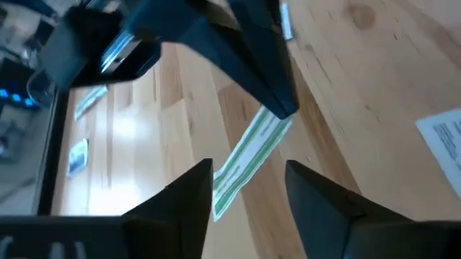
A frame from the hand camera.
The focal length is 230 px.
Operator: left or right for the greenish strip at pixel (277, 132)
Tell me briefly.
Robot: right
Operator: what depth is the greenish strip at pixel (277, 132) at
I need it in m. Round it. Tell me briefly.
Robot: Close to 0.12 metres.
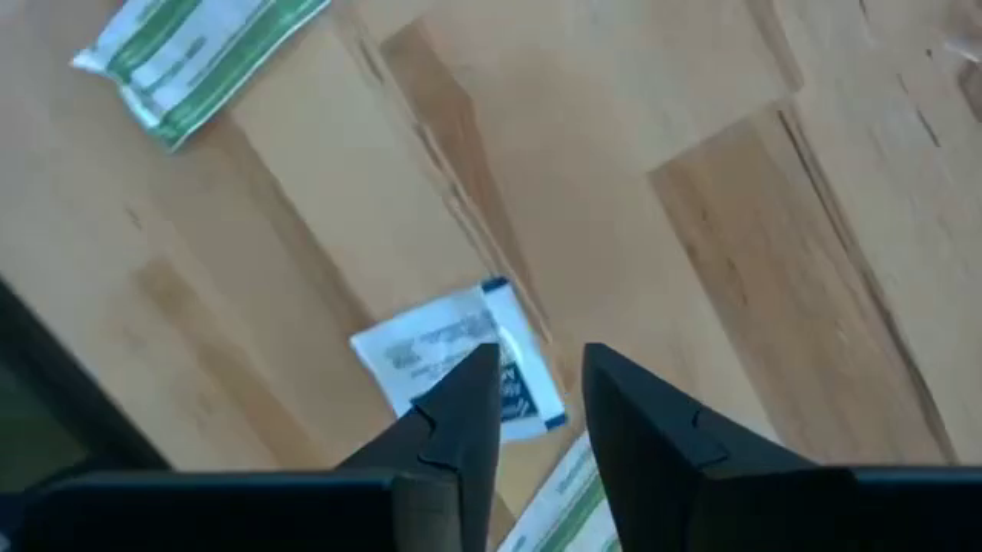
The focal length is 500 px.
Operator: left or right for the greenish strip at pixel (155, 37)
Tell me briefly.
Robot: left
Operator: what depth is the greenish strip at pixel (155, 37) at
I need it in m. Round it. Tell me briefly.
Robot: Close to 0.13 metres.
